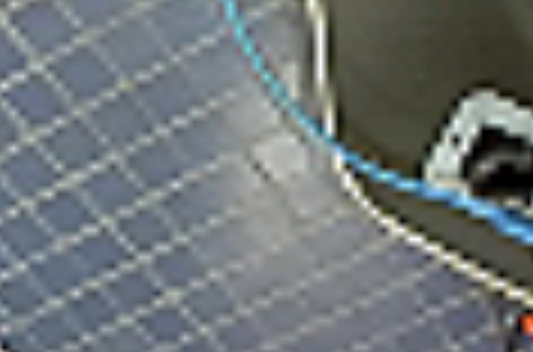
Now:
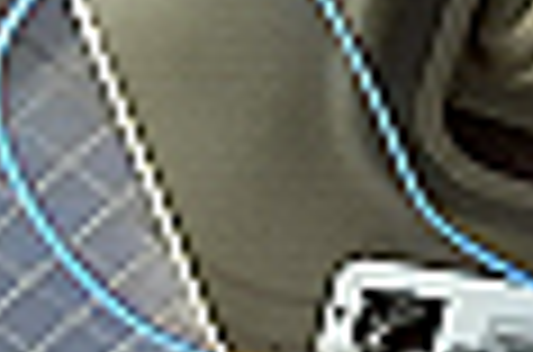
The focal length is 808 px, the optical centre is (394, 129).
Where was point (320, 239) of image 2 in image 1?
[455, 62]
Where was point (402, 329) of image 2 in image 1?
[508, 169]
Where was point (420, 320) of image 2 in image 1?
[527, 169]
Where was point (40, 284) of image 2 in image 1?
[139, 89]
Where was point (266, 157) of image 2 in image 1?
out of view
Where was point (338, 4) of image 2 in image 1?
out of view
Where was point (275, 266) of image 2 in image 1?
[405, 77]
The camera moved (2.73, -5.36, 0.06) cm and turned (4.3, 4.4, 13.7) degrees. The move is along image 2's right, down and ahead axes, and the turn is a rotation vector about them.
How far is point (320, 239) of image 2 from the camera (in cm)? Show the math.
Same point in image 1: (455, 62)
Lens distortion: small
Corrected for the turn = (455, 62) rotated by (-4.3, -4.4, -13.7) degrees = (383, 117)
Disparity in y = 117 - 239 = -122 px
Pixels from centre = 117 - 129 = -12 px
Depth = (focal length × move down - pixels from centre × move ahead) / disparity = (808 × (-5.36) - (-12) × 0.06) / (-122) = (-4330.88 - (-0.72)) / (-122) = -4330.16 / (-122) = 35.5 cm
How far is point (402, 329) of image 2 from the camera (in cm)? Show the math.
Same point in image 1: (508, 169)
Lens distortion: small
Corrected for the turn = (508, 169) rotated by (-4.3, -4.4, -13.7) degrees = (460, 208)
Disparity in y = 208 - 329 = -121 px
Pixels from centre = 208 - 129 = 79 px
Depth = (focal length × move down - pixels from centre × move ahead) / disparity = (808 × (-5.36) - 79 × 0.06) / (-121) = (-4330.88 - 4.74) / (-121) = -4335.62 / (-121) = 35.8 cm
